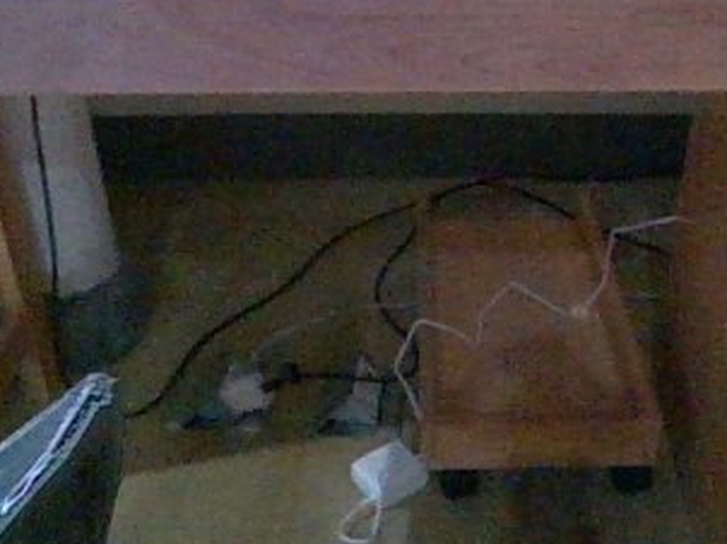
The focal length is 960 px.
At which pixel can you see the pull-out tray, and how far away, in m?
(237, 32), 0.373 m

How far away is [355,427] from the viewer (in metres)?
1.248

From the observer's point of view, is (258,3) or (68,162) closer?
(258,3)

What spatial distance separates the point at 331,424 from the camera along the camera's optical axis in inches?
49.48

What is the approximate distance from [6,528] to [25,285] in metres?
1.233

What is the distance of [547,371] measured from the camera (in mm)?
1198

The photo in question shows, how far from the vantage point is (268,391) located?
129.3 cm

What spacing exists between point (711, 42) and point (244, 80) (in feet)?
0.606

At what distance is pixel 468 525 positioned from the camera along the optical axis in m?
1.089

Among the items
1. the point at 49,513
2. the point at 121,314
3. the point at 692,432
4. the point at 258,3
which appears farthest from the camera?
the point at 121,314

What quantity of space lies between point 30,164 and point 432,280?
555 millimetres

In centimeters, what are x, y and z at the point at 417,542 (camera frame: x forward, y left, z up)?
(107.7, -6.1, -29.7)

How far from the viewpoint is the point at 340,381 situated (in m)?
1.325

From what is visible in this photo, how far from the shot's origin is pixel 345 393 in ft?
4.285

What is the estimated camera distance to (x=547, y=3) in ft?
1.180

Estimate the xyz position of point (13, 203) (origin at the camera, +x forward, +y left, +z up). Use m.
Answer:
(1.197, 0.427, 0.086)

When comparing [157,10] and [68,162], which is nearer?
[157,10]

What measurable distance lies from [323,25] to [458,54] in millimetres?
54
